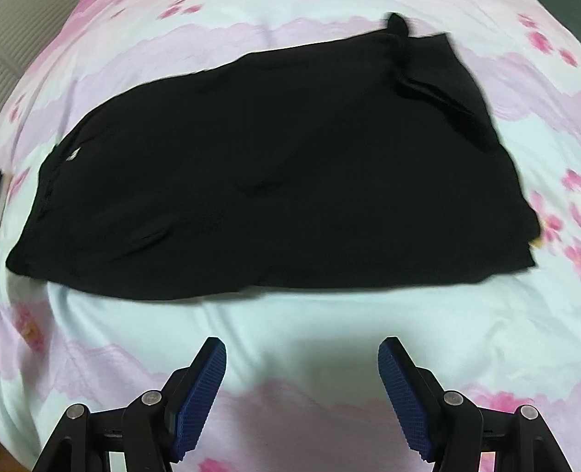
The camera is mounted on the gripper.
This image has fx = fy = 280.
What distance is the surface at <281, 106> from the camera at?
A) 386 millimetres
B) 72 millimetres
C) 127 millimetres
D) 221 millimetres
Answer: D)
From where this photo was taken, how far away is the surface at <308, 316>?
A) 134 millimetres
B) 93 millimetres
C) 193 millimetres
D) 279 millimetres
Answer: C)
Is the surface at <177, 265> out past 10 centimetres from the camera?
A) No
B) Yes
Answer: B)
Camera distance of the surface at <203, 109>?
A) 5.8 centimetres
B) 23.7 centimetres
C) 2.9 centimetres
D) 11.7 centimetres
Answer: B)
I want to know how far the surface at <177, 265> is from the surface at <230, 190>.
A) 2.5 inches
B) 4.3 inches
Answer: A)
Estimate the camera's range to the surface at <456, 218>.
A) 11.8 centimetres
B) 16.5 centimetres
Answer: B)
